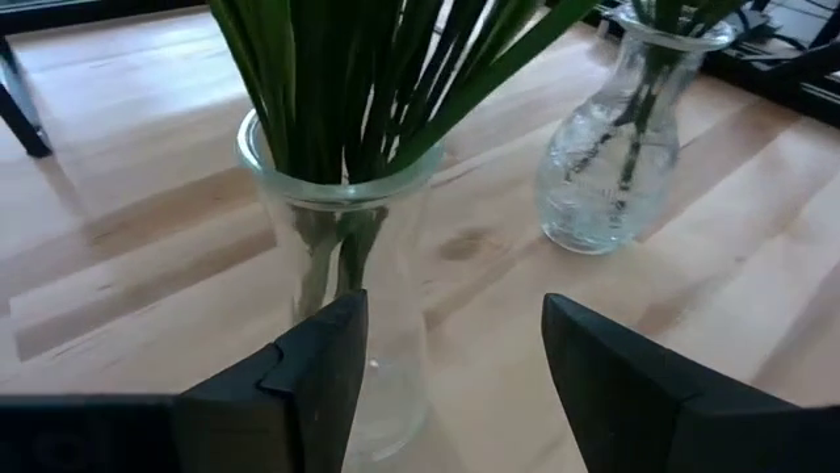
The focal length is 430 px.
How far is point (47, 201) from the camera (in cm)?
26.9
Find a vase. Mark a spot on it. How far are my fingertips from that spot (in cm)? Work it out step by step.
Where the fingertips would meet: at (462, 314), depth ≈ 11.0 cm
Vase: at (608, 162), depth ≈ 23.3 cm
Ahead = object depth - fingertip depth = 23.3 - 11.0 = 12.3 cm
Right of the fingertips ≈ 9.2 cm
Down from the fingertips ≈ -6.2 cm
Distance = sqrt(ahead^2 + right^2 + down^2) = sqrt(12.3^2 + 9.2^2 + (-6.2)^2) = 16.6 cm
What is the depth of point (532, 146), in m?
0.353
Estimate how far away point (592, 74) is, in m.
0.456
